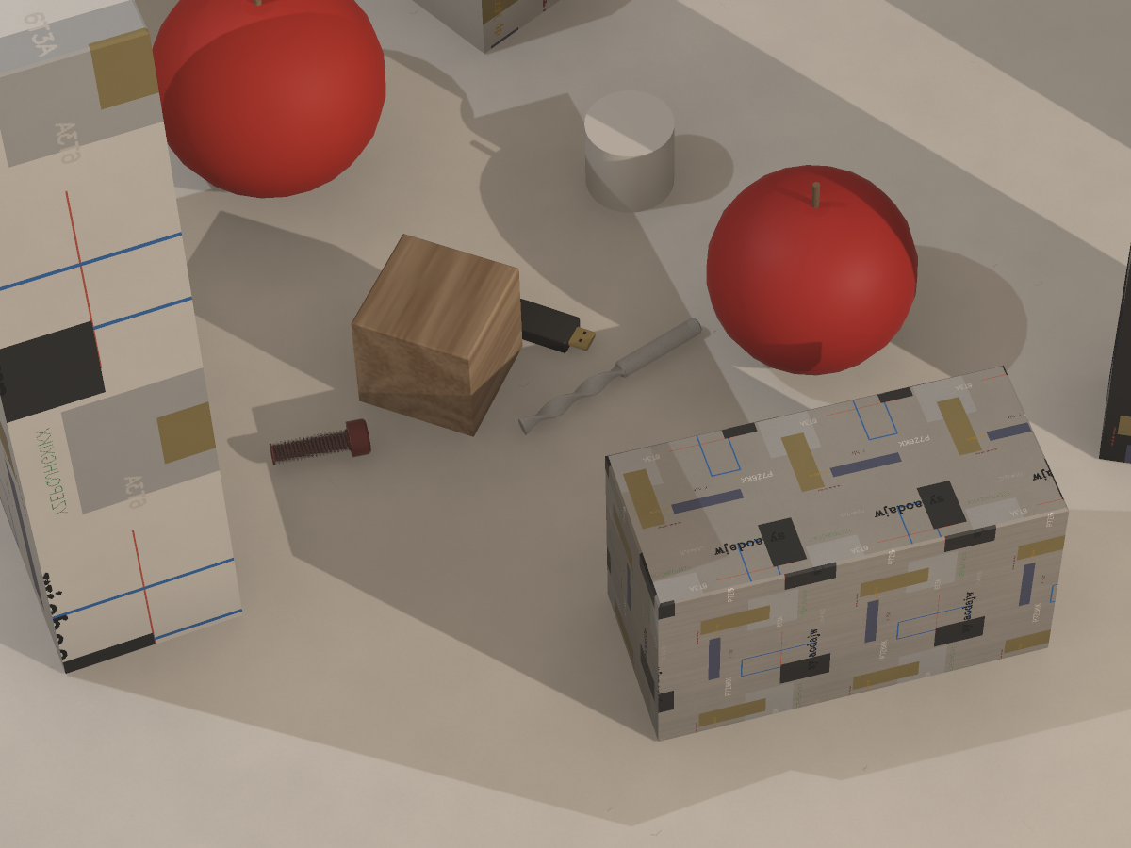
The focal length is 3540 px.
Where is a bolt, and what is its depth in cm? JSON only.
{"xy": [325, 444], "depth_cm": 119.5}
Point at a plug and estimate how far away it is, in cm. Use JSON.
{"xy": [552, 328], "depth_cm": 122.9}
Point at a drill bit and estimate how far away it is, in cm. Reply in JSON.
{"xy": [618, 369], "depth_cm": 121.8}
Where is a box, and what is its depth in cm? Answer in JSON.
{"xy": [832, 551], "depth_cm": 108.1}
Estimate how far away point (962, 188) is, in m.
1.273
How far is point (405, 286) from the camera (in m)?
1.193
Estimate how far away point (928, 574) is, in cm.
109.6
